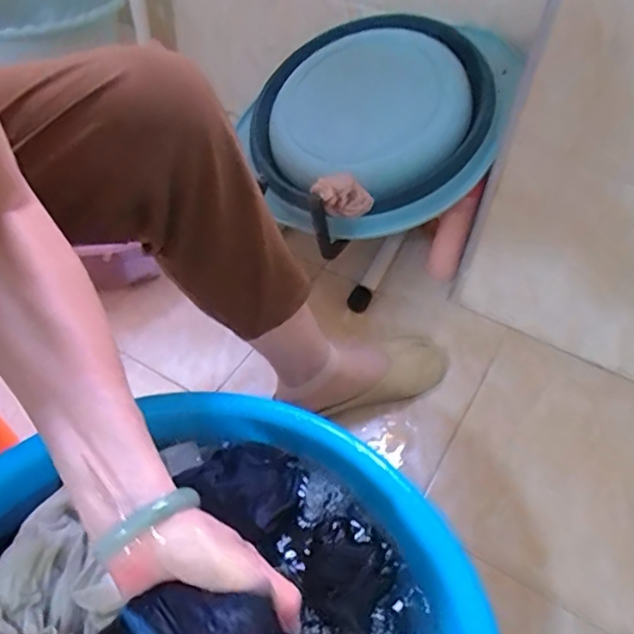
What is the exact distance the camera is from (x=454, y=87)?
762 millimetres

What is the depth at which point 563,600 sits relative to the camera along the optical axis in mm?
622

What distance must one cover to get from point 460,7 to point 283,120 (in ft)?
0.949

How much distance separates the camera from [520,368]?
0.817 metres

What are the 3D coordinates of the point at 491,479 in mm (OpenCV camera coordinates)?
(215, 200, 710)

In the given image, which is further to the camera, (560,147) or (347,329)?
(347,329)

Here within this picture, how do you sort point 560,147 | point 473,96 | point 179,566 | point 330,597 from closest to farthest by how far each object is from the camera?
point 179,566, point 330,597, point 560,147, point 473,96

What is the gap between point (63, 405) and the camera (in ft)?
1.136

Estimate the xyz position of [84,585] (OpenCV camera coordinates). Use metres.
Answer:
(-0.179, 0.207, 0.446)

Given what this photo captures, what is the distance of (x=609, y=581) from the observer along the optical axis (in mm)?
620

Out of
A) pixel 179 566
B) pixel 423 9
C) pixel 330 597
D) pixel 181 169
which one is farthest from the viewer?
pixel 423 9

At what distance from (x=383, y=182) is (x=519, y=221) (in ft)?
0.589

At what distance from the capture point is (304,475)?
0.560 meters

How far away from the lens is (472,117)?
0.745 m

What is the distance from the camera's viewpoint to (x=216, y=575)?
1.092 ft

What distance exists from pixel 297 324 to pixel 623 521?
0.424 meters

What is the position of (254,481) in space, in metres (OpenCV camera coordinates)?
(-0.056, 0.147, 0.515)

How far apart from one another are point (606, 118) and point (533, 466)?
0.400 m

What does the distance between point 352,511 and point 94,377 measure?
0.958 ft

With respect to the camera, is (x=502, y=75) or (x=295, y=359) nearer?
(x=295, y=359)

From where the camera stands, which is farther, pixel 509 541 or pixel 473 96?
pixel 473 96

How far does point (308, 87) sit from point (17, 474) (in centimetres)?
59.2

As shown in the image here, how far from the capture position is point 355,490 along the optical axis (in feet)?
1.767
